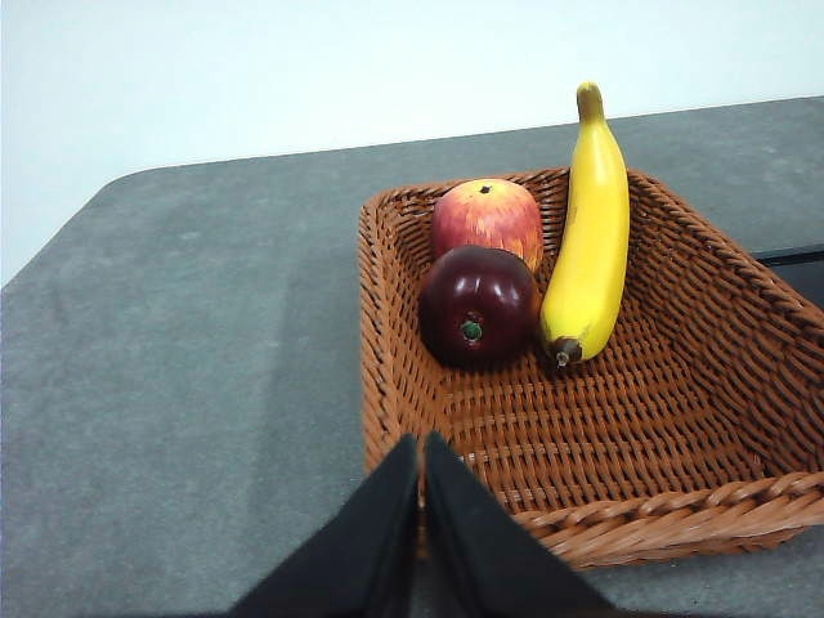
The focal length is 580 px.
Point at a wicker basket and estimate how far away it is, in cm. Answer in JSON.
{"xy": [676, 444], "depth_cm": 26.6}
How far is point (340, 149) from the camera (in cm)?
70.1
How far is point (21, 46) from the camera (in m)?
0.602
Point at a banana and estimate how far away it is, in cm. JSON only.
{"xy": [582, 301], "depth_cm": 29.6}
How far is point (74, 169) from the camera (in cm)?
67.4
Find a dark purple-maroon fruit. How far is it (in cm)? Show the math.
Location: (479, 301)
Opposite edges: (418, 299), (537, 316)
Span in the image = √((537 - 418)² + (316 - 299)²) = 120 px
Actual span ≈ 6.2 cm
Depth = focal length · actual span / span in the image = 580 · 6.2 / 120 = 30.0 cm
